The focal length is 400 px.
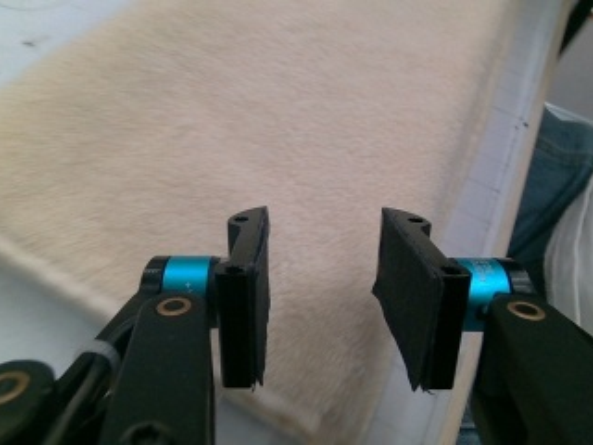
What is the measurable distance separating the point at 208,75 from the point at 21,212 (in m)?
0.114

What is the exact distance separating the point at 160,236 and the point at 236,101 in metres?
0.086

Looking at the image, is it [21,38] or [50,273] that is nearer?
[50,273]

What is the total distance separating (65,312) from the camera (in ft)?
0.456

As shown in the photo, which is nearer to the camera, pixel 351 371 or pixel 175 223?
pixel 351 371

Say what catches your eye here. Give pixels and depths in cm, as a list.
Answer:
- towel (217,119): 19.7 cm

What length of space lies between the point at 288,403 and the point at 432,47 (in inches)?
9.15

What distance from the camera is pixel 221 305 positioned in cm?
7.5

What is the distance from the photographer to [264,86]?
0.702 feet

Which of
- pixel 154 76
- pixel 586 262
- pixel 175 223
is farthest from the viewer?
pixel 586 262

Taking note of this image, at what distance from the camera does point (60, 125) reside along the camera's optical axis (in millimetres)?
180

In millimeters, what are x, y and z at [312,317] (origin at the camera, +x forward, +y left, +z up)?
(140, -5, -33)

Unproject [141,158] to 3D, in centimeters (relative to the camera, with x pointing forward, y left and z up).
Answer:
(17.7, 6.9, 2.8)

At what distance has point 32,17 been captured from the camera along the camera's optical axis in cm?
22.9

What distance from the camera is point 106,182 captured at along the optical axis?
16.7 centimetres

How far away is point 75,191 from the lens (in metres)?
0.162

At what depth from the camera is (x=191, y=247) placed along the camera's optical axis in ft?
0.514

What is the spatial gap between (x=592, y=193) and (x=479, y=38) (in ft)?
0.418
